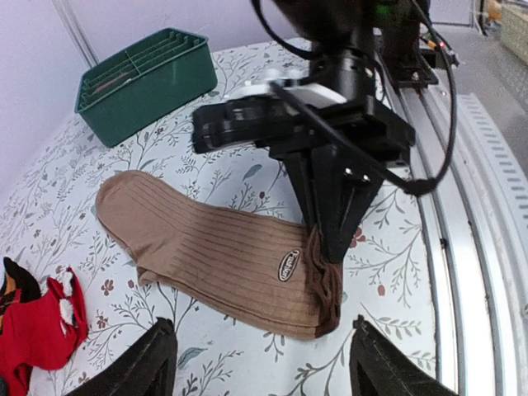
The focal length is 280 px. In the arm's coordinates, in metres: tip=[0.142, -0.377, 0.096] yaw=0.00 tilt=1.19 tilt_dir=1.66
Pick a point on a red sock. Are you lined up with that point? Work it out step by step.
Red sock: pixel (44, 329)
Going straight down, the gripper lands at: (293, 364)
Gap right in the image ~ -0.235 m
Gap up in the image ~ 0.007 m
Image right, in the arm's axes = (cos(yaw), sin(yaw)) = (cos(0.00), sin(0.00)) = (1.000, 0.000)
Image up, in the arm's axes = (-sin(yaw), cos(yaw)) = (0.000, 1.000)
Move = gap right * image right + gap up * image up = -0.235 * (1.000, 0.000) + 0.007 * (0.000, 1.000) = (-0.235, 0.007) m
Goal = tip + move = (0.142, -0.377) + (-0.235, 0.007) = (-0.093, -0.370) m
Distance to move = sqrt((-0.235)**2 + 0.007**2) = 0.235 m
Lined up (within 0.02 m)? 0.235 >= 0.02, so no
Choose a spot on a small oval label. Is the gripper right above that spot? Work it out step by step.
Small oval label: pixel (289, 263)
Going straight down, the gripper lands at: (293, 364)
Gap right in the image ~ 0.001 m
Gap up in the image ~ 0.072 m
Image right, in the arm's axes = (cos(yaw), sin(yaw)) = (cos(0.00), sin(0.00)) = (1.000, 0.000)
Image up, in the arm's axes = (-sin(yaw), cos(yaw)) = (0.000, 1.000)
Move = gap right * image right + gap up * image up = 0.001 * (1.000, 0.000) + 0.072 * (0.000, 1.000) = (0.001, 0.072) m
Goal = tip + move = (0.142, -0.377) + (0.001, 0.072) = (0.143, -0.305) m
Distance to move = sqrt(0.001**2 + 0.072**2) = 0.072 m
Lined up (within 0.02 m)? 0.072 >= 0.02, so no
